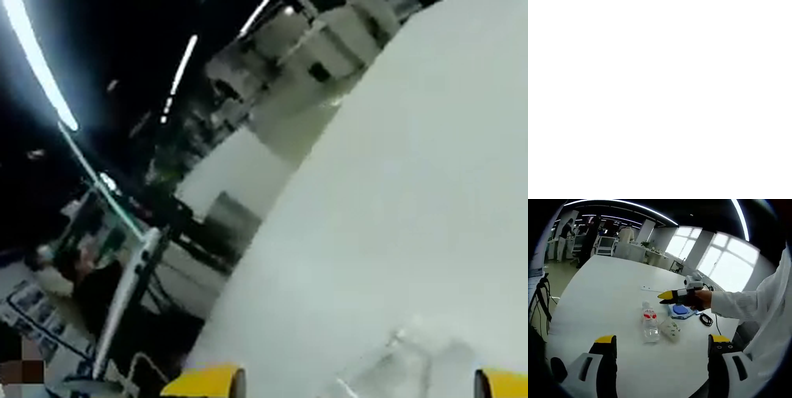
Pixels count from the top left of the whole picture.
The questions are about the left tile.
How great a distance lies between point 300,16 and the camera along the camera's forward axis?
4631 mm

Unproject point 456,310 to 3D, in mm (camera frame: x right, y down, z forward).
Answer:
(119, 71, 175)

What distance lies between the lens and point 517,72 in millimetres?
256

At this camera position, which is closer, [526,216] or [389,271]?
[526,216]

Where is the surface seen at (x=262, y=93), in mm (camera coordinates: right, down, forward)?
(-80, -1668, 5145)

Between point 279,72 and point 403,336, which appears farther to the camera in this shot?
point 279,72

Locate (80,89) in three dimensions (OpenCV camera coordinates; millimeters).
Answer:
(-2554, -1455, 3808)

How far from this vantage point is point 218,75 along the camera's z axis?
4.983 meters

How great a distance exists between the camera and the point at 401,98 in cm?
44.9

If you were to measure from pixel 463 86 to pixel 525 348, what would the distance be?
1.054 feet

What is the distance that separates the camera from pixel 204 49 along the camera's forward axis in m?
4.819

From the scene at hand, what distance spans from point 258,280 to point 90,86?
15.146 ft

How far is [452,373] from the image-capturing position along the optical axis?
150mm

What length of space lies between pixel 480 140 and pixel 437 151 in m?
0.050

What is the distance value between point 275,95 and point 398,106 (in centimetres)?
472.7

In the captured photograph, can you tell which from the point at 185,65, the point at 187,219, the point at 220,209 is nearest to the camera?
the point at 187,219

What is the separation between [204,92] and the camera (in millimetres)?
5003

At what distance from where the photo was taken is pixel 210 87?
196.99 inches

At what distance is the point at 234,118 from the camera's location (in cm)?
512.0

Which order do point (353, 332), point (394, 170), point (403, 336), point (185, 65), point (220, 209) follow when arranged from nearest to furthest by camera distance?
point (403, 336) < point (353, 332) < point (394, 170) < point (220, 209) < point (185, 65)

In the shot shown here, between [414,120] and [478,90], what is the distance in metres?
0.094

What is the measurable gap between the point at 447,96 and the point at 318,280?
0.268m

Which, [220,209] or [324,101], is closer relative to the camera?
[220,209]
